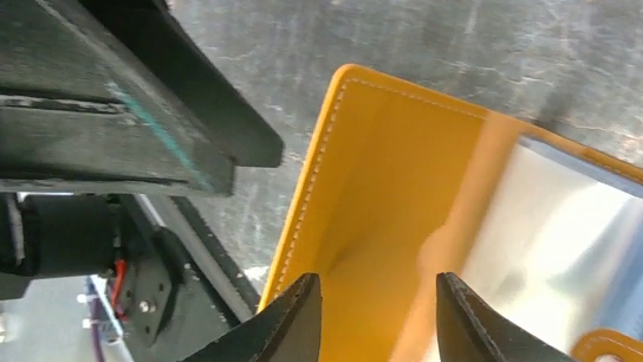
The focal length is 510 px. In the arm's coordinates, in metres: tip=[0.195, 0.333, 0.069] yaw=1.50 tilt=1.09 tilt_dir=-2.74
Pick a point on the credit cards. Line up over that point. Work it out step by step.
Credit cards: at (605, 252)
Going straight down, the gripper lands at: (484, 271)
Offset right in the image ≈ 0.048 m
Offset up in the image ≈ 0.008 m
Image right, in the arm's axes = (cos(yaw), sin(yaw)) = (cos(1.50), sin(1.50)) = (0.071, 0.997)
Image up, in the arm's axes = (-sin(yaw), cos(yaw)) = (-0.997, 0.071)
Move = offset right · image right + offset up · image up = 0.048 · (0.071, 0.997) + 0.008 · (-0.997, 0.071) = (-0.005, 0.048) m
New position = tip + move = (0.195, 0.333) + (-0.005, 0.048) = (0.190, 0.381) m
Length of the move = √((-0.005)² + 0.048²) = 0.048 m
Already lined up (within 0.02 m)? 0.048 ≥ 0.02, so no
